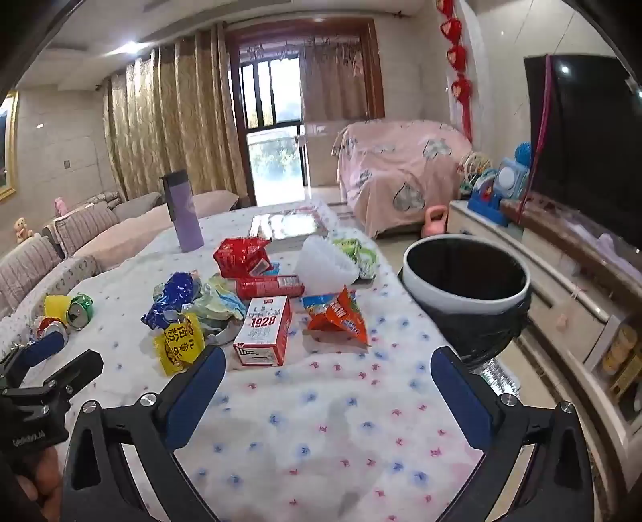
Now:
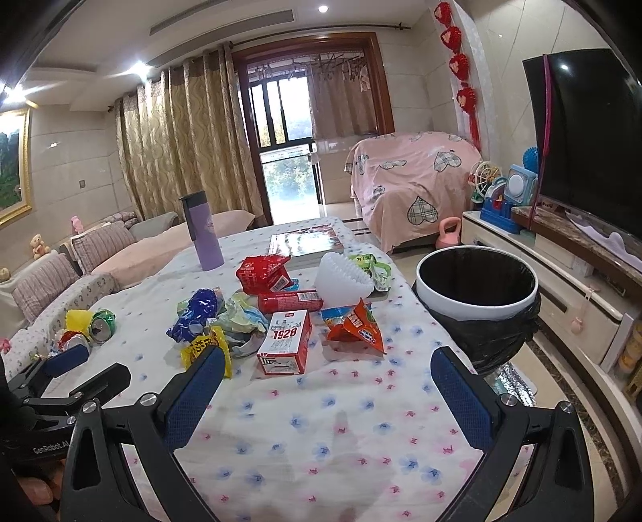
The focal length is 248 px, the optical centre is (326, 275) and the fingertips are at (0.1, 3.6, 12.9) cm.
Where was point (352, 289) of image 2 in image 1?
[336, 276]
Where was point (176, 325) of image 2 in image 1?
[151, 310]
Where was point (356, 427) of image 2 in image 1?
[339, 426]
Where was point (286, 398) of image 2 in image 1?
[264, 392]
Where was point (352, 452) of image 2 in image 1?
[335, 453]
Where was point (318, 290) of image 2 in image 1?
[299, 275]
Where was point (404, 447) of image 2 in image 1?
[390, 448]
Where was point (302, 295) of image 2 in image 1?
[283, 280]
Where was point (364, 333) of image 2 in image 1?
[347, 323]
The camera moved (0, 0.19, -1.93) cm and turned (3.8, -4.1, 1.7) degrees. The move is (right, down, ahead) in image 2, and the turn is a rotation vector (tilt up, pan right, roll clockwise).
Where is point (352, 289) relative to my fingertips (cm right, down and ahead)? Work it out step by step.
Same point in image 1: (336, 276)
Lens distortion: small
With the camera's turn undone = (336, 276) rotated by (-3.8, 4.1, -1.7) degrees = (354, 292)
Parallax in y = 292 − 289 = 3 px, too small to triangulate
Estimated depth ≈ 32.2 cm
Right of the camera = (x − centre x) × depth ÷ focal length = (352 − 326) × 32.2 ÷ 248 = 3.4 cm
Down from the camera = (y − centre y) × depth ÷ focal length = (289 − 275) × 32.2 ÷ 248 = 1.8 cm
Offset = (right, down, depth) − fingertips = (3.4, 1.8, 32.2) − (0.1, 3.6, 12.9) = (3.3, -1.8, 19.3) cm
If I closed now, would that point be between the fingertips? no
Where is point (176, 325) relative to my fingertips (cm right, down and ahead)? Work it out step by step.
Same point in image 1: (151, 310)
Lens distortion: too large to triangulate
Estimated depth ≈ 28.3 cm
Right of the camera ≈ -20.1 cm
Down from the camera ≈ 6.6 cm
Offset = (right, down, depth) − fingertips = (-20.1, 6.6, 28.3) − (0.1, 3.6, 12.9) = (-20.2, 3.0, 15.4) cm
If I closed now, would that point be between the fingertips? no
